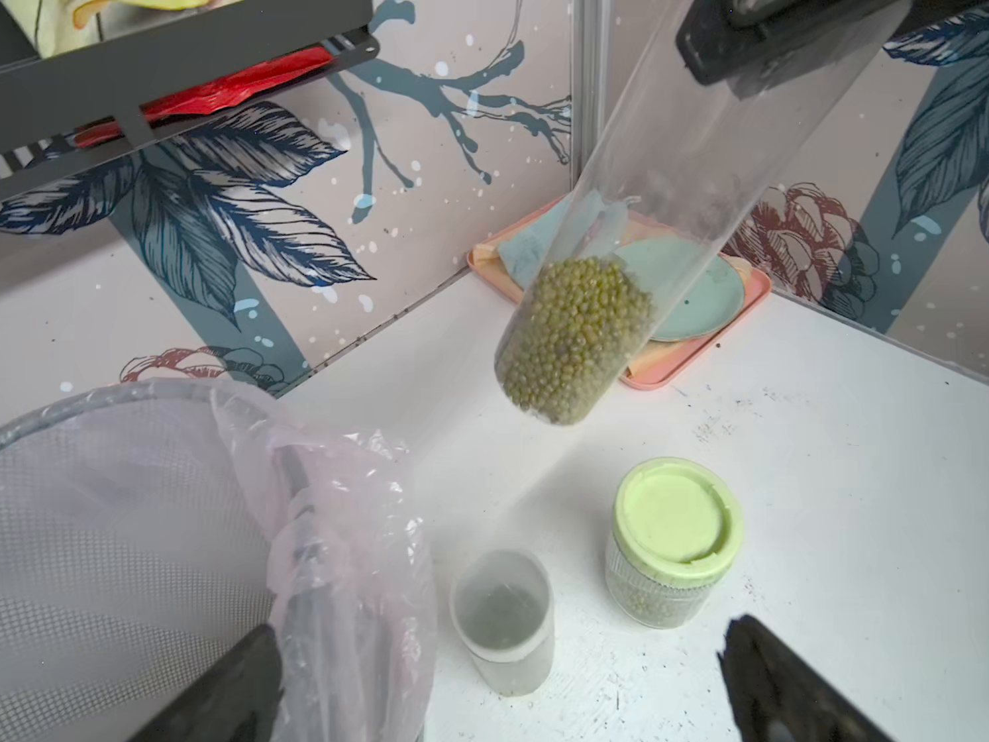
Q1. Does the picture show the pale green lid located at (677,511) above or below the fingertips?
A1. above

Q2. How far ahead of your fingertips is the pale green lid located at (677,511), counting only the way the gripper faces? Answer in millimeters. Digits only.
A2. 168

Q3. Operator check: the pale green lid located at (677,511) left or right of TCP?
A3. right

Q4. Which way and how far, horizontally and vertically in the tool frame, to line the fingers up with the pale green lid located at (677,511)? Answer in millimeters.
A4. right: 121, down: 114

